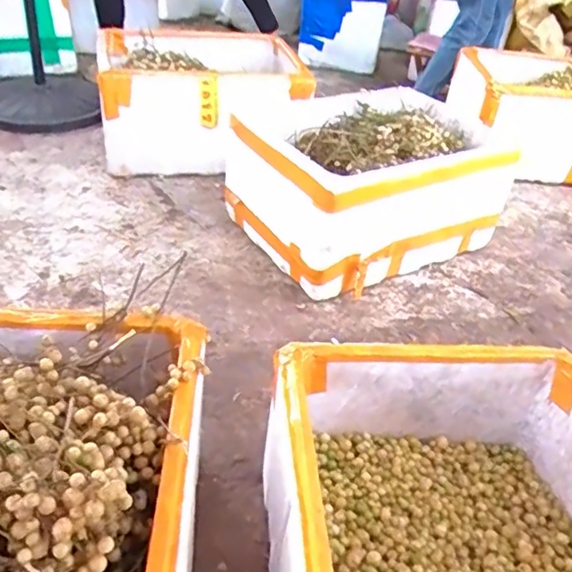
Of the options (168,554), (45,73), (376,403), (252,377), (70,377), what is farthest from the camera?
(45,73)

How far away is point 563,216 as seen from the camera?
5.441 feet

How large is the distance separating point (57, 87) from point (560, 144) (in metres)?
1.55

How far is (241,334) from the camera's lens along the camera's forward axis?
1.19 m

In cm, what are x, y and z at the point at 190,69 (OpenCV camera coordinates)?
(-25.5, -58.0, 157.2)

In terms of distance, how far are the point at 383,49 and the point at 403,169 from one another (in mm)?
1505

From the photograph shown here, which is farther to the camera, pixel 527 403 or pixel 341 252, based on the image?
pixel 341 252

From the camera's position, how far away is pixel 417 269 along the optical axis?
1.38 metres

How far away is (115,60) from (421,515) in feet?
4.48

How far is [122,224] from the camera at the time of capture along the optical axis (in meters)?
1.40

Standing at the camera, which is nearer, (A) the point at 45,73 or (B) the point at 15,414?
(B) the point at 15,414

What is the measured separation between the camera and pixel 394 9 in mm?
2471

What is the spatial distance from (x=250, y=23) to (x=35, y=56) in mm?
1328

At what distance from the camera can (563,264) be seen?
1479 mm

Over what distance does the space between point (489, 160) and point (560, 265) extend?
13.92 inches

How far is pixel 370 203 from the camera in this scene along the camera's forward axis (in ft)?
3.80

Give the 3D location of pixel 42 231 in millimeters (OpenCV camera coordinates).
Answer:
(-562, -126, 1357)

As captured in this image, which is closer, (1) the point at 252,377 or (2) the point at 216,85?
(1) the point at 252,377

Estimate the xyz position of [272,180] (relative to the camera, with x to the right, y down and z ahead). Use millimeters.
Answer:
(-30, -229, 1269)

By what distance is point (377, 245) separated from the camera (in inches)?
49.12

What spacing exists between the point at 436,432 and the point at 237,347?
42.5 centimetres

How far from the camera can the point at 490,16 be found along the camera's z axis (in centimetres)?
190.2

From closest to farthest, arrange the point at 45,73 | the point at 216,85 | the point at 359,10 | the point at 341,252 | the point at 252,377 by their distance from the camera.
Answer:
the point at 252,377 → the point at 341,252 → the point at 216,85 → the point at 45,73 → the point at 359,10
